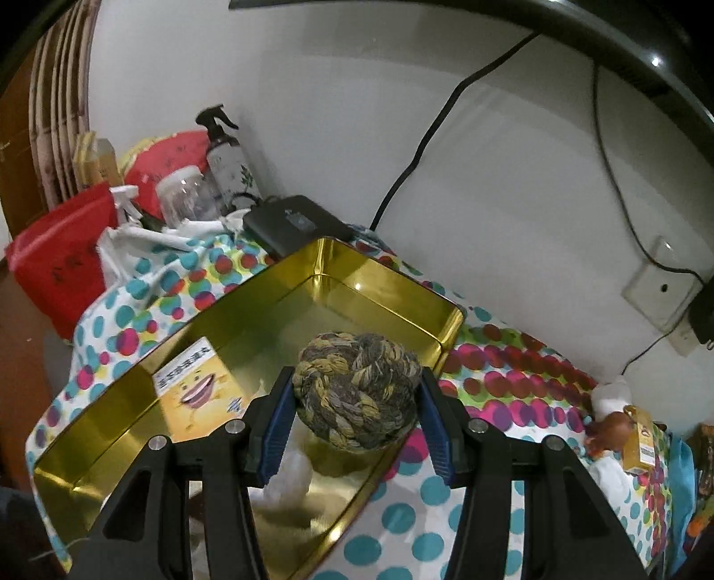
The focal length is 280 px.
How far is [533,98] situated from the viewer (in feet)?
0.53

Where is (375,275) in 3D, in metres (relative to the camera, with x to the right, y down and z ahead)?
(0.018, -0.026, 0.257)

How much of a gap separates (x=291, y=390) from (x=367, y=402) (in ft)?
0.10

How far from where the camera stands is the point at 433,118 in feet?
0.75

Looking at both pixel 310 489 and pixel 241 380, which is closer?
pixel 310 489

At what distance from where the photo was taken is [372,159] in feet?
0.96

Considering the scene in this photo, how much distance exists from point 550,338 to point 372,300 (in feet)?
0.77

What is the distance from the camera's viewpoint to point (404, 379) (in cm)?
10.0

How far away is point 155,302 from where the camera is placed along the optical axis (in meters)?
0.22

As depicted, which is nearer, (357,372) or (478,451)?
(478,451)

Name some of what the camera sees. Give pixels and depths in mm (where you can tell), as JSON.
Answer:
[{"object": "white sock", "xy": [612, 391]}, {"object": "brown-yellow braided rope ball", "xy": [359, 397]}, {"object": "gold tin box", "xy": [393, 286], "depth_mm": 253}, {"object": "clear jar", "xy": [183, 192]}, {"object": "small yellow carton", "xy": [641, 442]}, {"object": "spray bottle", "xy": [226, 156], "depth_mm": 324}]

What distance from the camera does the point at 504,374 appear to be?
0.25m

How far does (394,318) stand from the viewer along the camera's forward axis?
26.7cm

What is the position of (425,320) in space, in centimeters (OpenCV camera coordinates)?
(6.5, 1.6, 25.2)

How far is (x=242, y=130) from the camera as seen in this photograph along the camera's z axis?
0.36 metres

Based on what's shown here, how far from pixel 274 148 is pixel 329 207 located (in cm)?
13.0

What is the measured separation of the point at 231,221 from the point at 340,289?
16.7cm

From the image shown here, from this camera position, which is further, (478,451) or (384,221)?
(384,221)
